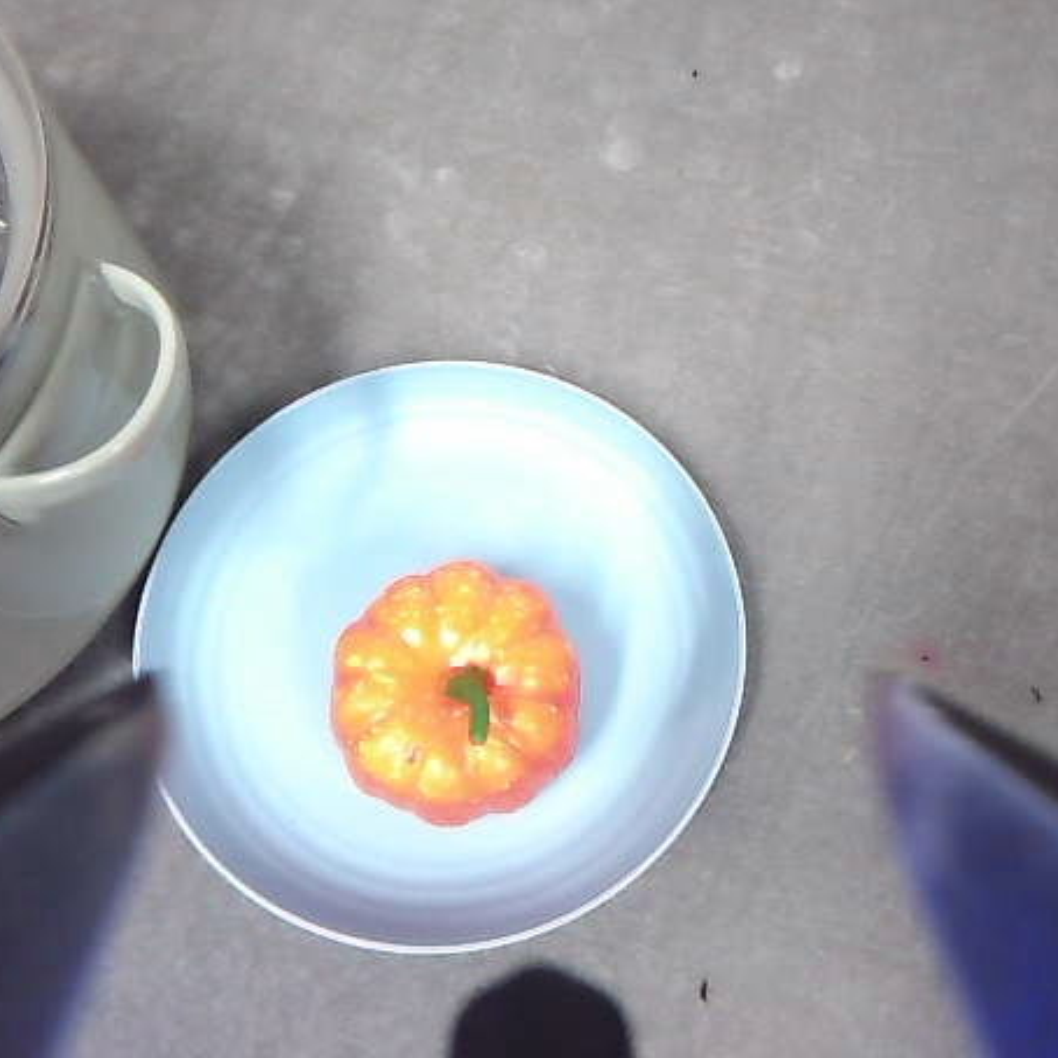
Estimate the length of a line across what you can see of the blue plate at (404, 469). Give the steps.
Real size: about 19.8 cm
Edges: (384, 371), (504, 942)
Size in pixels = sqrt((504 - 384)^2 + (942 - 371)^2) = 583 px
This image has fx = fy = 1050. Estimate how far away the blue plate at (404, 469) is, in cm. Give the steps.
Distance = focal length * real size / size in pixels = 1050 * 19.8 / 583 = 35.7 cm
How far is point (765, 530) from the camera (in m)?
0.385
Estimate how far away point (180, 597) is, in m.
0.363
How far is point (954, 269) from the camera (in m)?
0.426
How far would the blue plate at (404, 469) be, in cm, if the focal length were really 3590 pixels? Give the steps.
Distance = focal length * real size / size in pixels = 3590 * 19.8 / 583 = 121.9 cm
